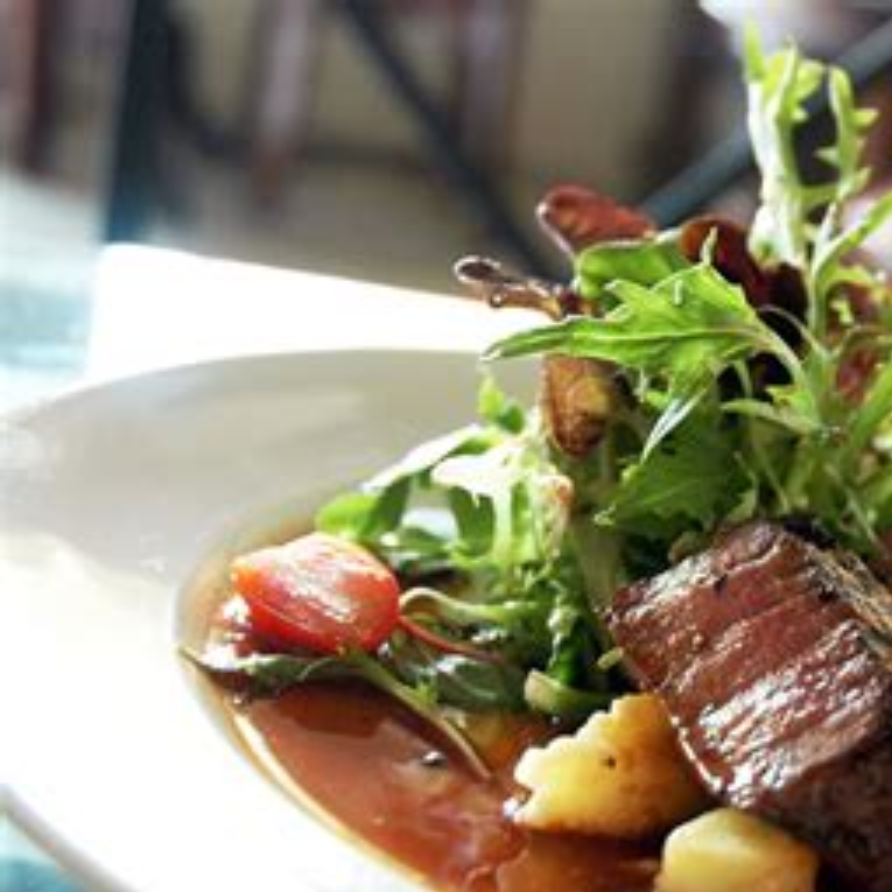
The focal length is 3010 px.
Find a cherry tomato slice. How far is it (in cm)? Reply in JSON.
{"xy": [320, 596], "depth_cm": 51.0}
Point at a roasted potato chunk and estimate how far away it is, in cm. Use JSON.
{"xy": [610, 774], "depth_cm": 46.8}
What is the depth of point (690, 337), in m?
0.51
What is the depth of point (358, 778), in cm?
46.9
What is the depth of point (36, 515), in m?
0.50
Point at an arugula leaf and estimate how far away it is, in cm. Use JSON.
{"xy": [659, 330], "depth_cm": 50.5}
